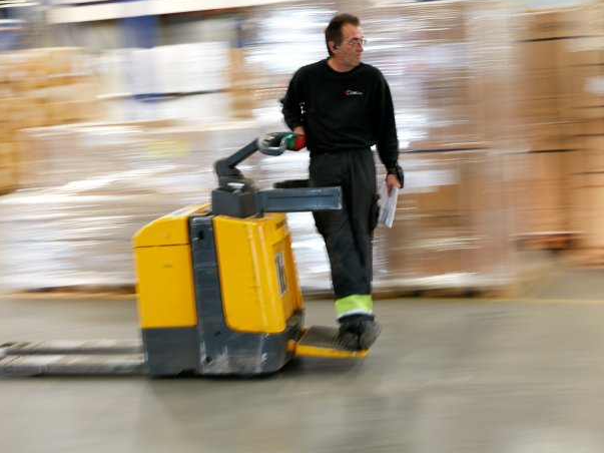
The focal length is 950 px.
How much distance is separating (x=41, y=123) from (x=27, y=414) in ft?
26.5

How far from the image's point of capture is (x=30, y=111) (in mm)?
11979

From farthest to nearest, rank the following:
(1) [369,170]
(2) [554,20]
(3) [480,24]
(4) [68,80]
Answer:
(4) [68,80] > (2) [554,20] > (3) [480,24] > (1) [369,170]

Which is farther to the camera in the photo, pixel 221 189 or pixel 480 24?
pixel 480 24

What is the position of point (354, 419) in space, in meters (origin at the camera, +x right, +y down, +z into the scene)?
(0.21, 0.77, 3.82)

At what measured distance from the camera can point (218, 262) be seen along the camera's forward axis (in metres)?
4.31

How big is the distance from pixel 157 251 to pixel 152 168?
6.60 ft

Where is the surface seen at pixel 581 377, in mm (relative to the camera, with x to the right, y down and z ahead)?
(1235, 667, 4242)

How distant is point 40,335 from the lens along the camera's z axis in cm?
562

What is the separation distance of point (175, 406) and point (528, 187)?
397 cm

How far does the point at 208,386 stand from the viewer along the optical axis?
4356mm

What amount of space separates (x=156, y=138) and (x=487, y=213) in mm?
2213

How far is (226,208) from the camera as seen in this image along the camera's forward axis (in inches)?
171

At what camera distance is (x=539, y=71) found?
23.8 ft

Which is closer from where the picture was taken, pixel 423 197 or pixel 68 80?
pixel 423 197

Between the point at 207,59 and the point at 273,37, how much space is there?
6.45 meters

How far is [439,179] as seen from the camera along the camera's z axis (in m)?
5.88

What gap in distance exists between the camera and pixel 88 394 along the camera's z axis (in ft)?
14.3

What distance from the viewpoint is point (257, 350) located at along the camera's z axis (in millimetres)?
4325

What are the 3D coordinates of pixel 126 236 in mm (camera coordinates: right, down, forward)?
(-1178, 64, 6348)

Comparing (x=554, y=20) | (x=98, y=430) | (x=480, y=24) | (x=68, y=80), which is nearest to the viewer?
(x=98, y=430)

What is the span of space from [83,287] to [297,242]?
63.3 inches

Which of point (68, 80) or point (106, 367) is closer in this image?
point (106, 367)
